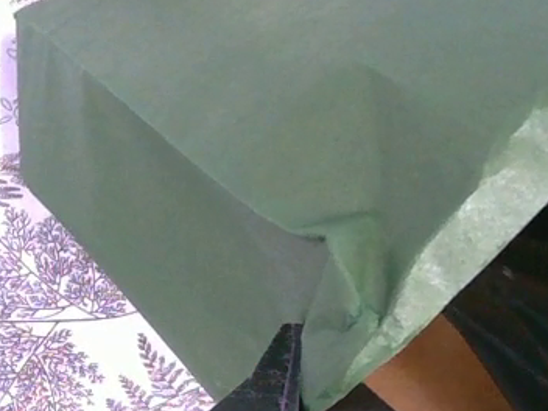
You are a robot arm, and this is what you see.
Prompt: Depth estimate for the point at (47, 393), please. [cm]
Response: 30.6

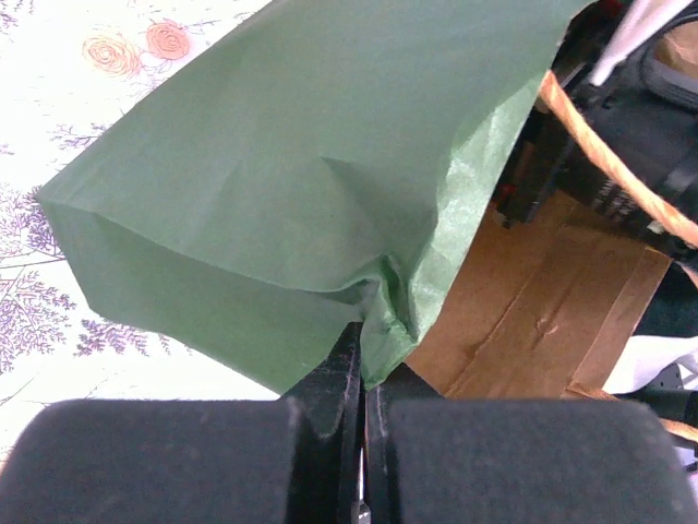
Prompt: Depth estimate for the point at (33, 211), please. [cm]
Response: 27.7

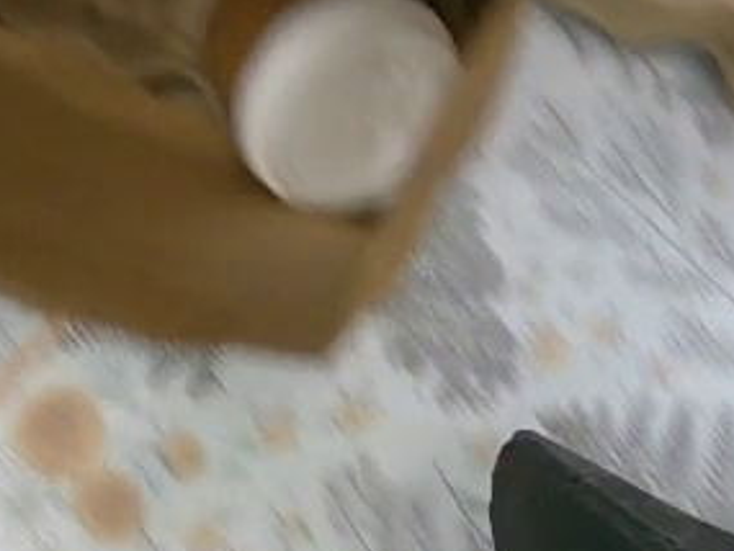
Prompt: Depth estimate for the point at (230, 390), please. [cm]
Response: 49.6

